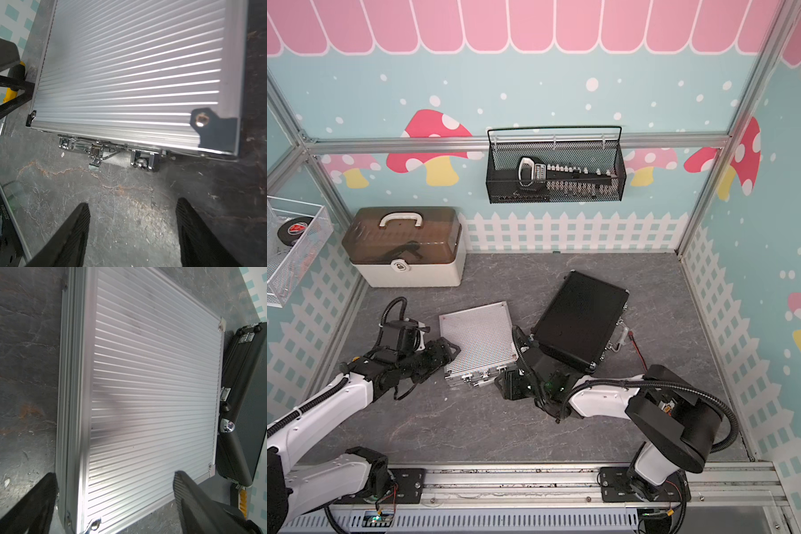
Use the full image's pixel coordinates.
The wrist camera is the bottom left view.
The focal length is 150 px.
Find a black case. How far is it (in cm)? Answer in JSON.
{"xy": [250, 405], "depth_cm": 27.4}
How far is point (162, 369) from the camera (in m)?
0.13
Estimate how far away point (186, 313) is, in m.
0.15
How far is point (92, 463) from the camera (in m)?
0.10
